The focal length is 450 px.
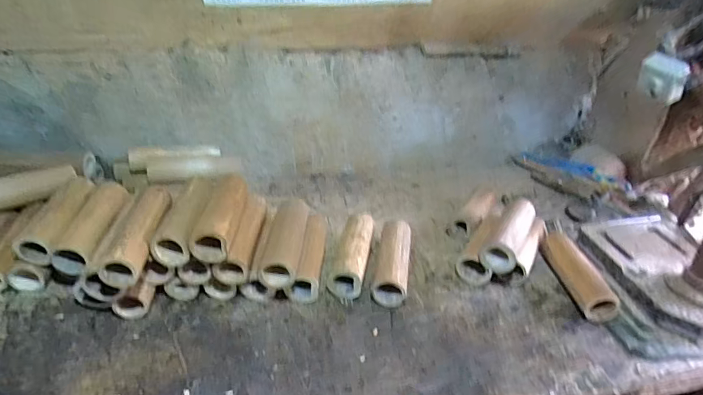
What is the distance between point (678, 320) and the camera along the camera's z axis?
679 millimetres

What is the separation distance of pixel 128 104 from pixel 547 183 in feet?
3.230

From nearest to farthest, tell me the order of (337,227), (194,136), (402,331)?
(402,331)
(337,227)
(194,136)

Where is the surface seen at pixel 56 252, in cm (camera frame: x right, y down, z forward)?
(-43.4, 8.1, 66.2)

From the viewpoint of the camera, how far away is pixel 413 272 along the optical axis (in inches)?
31.24

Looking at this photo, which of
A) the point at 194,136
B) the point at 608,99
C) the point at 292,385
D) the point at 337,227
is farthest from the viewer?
the point at 608,99

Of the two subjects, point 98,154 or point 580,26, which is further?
point 580,26

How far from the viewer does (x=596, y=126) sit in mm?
1169

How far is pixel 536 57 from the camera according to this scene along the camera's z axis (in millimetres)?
1104

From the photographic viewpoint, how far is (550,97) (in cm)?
115.8

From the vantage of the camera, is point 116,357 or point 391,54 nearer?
point 116,357

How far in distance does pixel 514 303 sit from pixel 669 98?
0.375m

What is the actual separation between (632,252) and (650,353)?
214mm

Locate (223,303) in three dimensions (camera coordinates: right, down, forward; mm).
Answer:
(-202, 167, 711)

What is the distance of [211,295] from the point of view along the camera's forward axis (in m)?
0.710

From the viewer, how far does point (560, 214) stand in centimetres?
99.6

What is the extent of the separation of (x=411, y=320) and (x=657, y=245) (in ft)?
1.631

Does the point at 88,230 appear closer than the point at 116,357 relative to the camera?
No

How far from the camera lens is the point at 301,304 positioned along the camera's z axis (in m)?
0.711

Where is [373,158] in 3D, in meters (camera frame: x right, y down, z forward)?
(0.055, -0.099, 1.132)

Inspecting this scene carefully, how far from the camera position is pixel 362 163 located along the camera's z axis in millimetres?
1135

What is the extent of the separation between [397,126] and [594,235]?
1.628 feet

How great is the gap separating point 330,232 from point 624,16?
2.787ft
